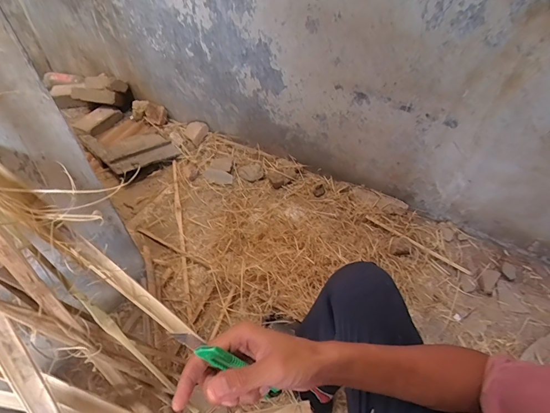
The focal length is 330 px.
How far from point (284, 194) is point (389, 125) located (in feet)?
1.484

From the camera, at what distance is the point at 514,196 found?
102.3 cm

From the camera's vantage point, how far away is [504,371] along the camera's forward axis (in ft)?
1.280

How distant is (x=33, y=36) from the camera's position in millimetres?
1688

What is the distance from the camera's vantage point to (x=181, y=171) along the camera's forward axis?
136.4 cm

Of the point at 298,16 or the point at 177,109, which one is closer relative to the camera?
the point at 298,16

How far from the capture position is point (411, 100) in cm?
98.8

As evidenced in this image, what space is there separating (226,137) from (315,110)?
0.469 m

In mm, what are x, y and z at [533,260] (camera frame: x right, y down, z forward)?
(883, 185, 1139)

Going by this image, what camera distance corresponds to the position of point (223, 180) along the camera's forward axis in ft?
4.364

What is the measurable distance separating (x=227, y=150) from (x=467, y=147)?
2.973ft

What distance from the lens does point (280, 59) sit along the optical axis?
111.5 cm

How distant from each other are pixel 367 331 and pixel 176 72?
1.312 m

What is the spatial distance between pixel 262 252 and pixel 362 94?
598mm

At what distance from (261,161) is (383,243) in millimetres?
585

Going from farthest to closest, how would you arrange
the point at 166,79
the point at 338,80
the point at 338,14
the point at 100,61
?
the point at 100,61
the point at 166,79
the point at 338,80
the point at 338,14

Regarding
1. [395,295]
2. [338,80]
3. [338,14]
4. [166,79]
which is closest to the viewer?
[395,295]

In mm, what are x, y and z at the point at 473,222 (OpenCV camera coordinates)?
(688, 55, 1155)

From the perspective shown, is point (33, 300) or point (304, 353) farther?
point (33, 300)

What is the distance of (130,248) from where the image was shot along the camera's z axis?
965mm

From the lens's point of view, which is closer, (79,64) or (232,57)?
(232,57)

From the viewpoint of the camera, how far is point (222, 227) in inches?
46.29

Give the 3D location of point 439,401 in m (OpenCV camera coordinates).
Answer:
(0.202, 0.239, 0.410)
